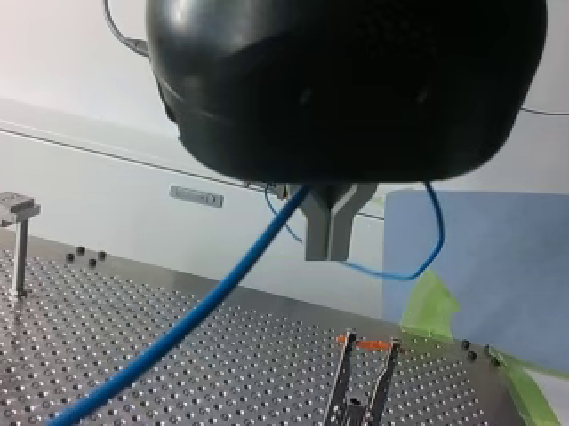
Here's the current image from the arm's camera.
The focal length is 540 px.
Input: Verify: the forked clip post at column 356, row 403 has smaller depth from the camera than the flat-capped post at column 20, row 252.
Output: yes
Input: How far are the forked clip post at column 356, row 403 and the flat-capped post at column 20, row 252 from each other?
Output: 418 mm
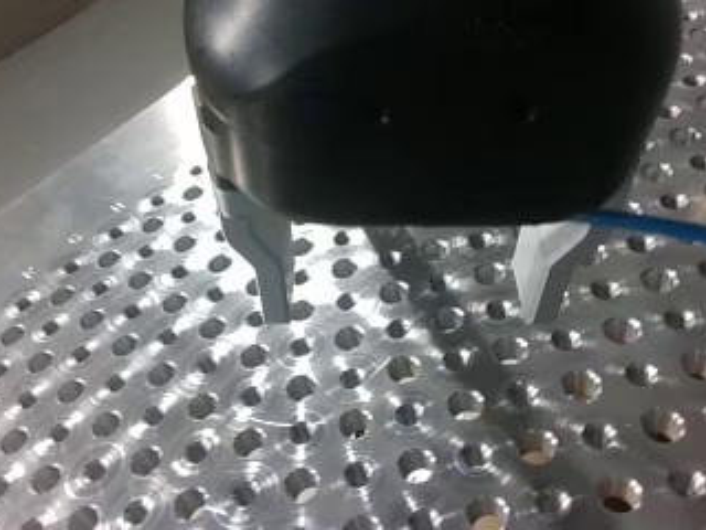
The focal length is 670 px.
Input: Verify: the spot at column 7, row 166 has smaller depth from the camera than the spot at column 482, row 274.
Output: no
Input: How far are the spot at column 204, row 303 and the spot at column 378, row 497 from each other?
Output: 90 mm
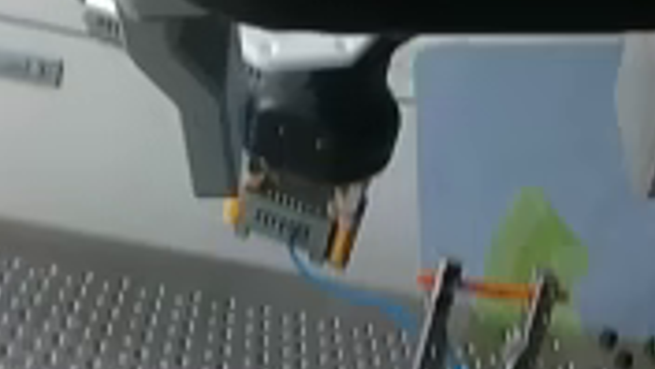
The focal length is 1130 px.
Input: Verify: the spot at column 552, row 121 has smaller depth from the camera than the spot at column 143, row 314.
Output: no
Input: How far are the spot at column 496, row 113 and the spot at column 552, row 121 from each other?
Output: 53 mm
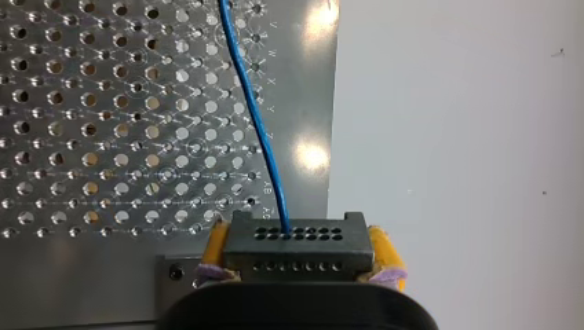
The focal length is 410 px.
Input: How far are the spot at column 278, row 121 and the spot at column 99, row 58 from each other?
Output: 127 mm
